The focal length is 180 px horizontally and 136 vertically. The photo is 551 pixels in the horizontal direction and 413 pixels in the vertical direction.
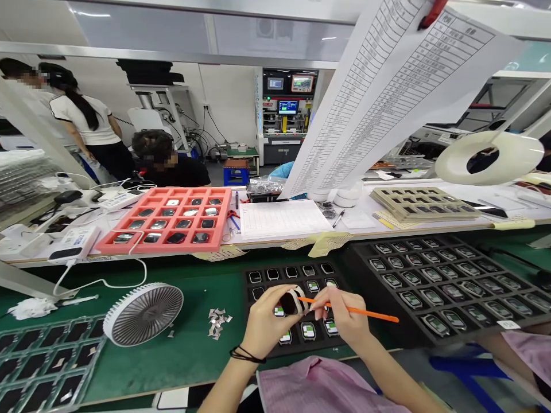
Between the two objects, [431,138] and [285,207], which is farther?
[431,138]

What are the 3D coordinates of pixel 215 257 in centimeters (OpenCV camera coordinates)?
(-19.4, 21.8, 58.8)

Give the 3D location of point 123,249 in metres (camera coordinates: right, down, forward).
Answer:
(-0.402, 0.150, 0.472)

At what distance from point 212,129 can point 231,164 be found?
122.2cm

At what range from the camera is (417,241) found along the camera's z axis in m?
0.727

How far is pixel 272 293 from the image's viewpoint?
30.9 centimetres

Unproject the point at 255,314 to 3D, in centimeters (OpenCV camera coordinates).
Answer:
(-3.2, 23.0, 29.0)

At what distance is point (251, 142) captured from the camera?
3.044 metres

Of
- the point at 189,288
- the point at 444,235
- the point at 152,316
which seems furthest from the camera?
the point at 444,235

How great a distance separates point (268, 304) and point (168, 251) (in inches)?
13.58

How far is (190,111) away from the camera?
8.845 feet

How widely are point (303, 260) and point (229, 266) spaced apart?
290mm

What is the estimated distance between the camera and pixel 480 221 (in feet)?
2.345

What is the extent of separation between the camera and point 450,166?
39.1cm

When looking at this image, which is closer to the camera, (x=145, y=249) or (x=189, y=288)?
(x=145, y=249)

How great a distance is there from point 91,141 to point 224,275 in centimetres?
208.2

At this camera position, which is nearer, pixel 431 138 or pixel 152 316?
pixel 152 316

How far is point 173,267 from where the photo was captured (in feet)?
2.234

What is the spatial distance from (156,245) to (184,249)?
0.249 ft

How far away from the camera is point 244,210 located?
0.685 metres

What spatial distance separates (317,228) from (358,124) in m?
0.419

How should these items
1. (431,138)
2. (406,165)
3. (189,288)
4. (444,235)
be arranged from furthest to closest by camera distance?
(406,165)
(431,138)
(444,235)
(189,288)

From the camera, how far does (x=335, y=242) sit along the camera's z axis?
62.3 cm
